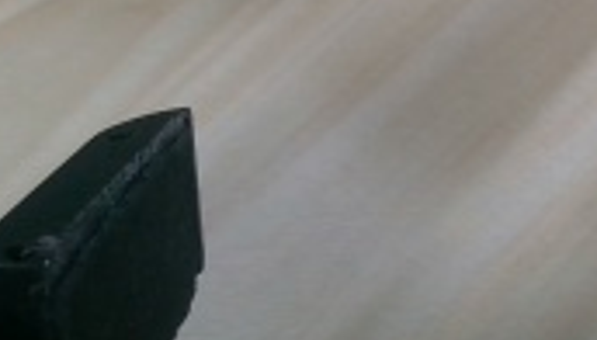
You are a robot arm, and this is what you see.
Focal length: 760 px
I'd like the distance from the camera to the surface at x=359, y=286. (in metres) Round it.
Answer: 0.14 m
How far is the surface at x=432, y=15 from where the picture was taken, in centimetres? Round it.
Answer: 16 cm
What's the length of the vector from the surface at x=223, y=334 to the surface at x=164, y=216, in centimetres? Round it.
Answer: 6 cm
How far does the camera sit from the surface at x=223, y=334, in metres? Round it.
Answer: 0.14 m
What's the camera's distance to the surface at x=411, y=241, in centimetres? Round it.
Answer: 14 cm
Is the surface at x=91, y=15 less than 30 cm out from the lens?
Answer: yes
